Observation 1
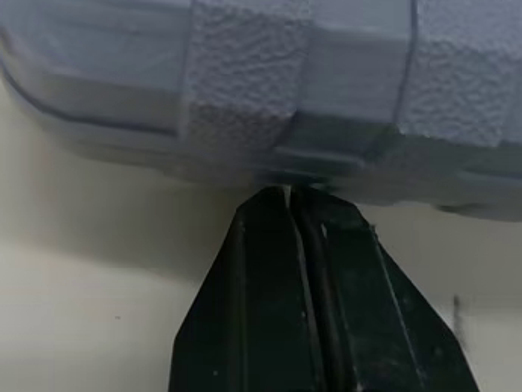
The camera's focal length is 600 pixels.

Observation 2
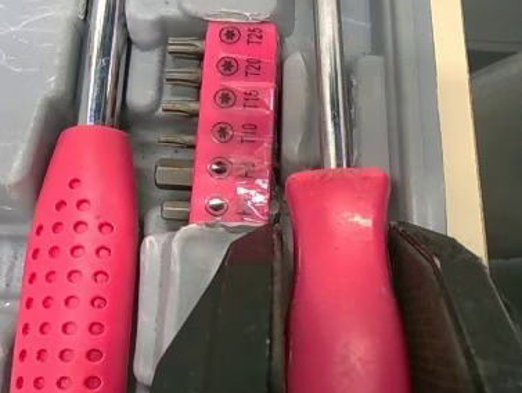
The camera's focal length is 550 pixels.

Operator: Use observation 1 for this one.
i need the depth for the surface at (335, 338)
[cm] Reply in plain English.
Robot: The surface at (335, 338) appears at a camera distance of 6.2 centimeters.
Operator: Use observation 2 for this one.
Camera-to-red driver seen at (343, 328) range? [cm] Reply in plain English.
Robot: The camera sees the red driver seen at (343, 328) at a depth of 7.8 centimeters.
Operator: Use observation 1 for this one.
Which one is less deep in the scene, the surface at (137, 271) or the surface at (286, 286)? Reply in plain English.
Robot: Looking at the surface at (137, 271) and the surface at (286, 286), what sits nearer the lens is the surface at (286, 286).
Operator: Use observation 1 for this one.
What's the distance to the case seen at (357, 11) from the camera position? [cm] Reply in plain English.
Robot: The camera sees the case seen at (357, 11) at a depth of 5.8 centimeters.
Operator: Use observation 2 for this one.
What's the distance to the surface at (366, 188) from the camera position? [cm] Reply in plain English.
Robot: As far as I can tell, the surface at (366, 188) is 9.0 centimeters from the camera.
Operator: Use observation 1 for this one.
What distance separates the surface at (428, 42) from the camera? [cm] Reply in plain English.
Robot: The surface at (428, 42) has a depth from the camera of 5.9 centimeters.
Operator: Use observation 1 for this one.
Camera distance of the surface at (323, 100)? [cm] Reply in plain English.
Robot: The scene depth at the surface at (323, 100) is 6.2 centimeters.
